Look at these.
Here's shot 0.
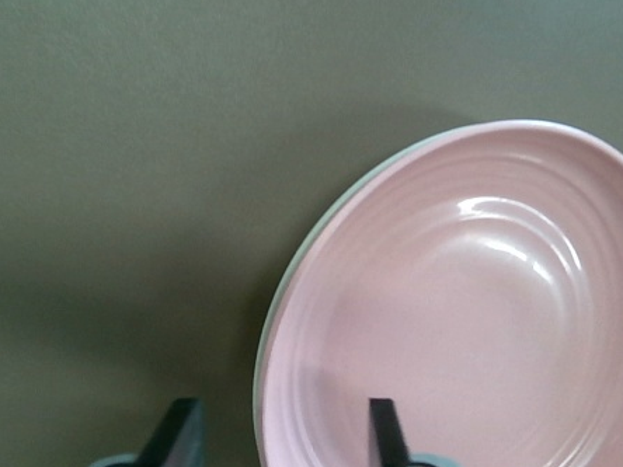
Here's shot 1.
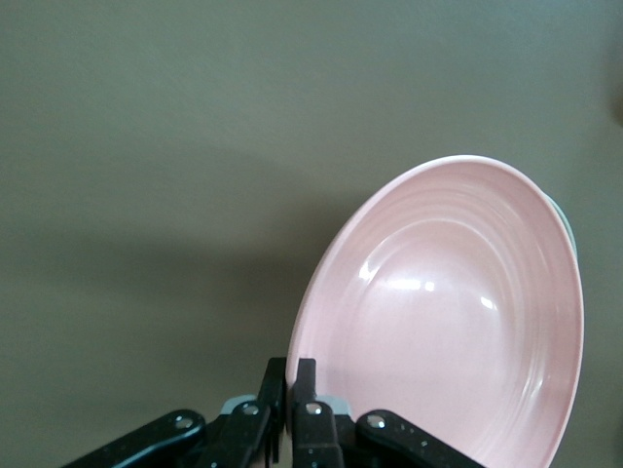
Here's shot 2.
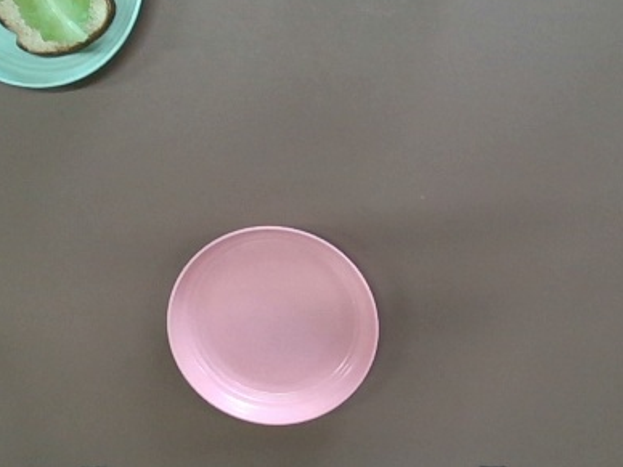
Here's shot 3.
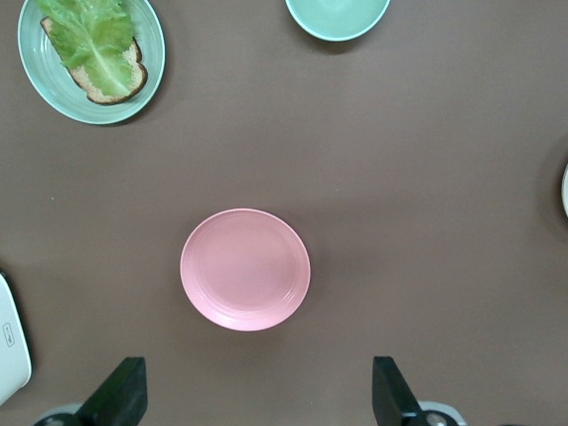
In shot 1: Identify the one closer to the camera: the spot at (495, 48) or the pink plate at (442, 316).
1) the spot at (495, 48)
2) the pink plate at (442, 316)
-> 2
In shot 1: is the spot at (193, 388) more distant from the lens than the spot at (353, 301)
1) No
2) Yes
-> 2
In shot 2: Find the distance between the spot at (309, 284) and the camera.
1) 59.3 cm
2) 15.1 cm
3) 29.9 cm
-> 1
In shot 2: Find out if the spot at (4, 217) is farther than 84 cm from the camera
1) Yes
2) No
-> 2
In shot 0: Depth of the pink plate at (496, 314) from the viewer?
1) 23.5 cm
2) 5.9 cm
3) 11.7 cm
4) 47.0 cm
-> 1
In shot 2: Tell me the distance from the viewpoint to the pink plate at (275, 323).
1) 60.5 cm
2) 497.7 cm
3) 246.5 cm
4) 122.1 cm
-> 1
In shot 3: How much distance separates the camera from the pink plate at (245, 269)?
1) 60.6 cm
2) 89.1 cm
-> 1
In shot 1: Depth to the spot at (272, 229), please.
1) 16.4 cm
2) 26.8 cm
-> 2
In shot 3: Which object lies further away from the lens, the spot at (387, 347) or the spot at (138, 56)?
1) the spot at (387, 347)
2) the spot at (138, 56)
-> 1
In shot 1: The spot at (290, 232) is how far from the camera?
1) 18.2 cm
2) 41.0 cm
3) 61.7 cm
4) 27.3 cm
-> 4
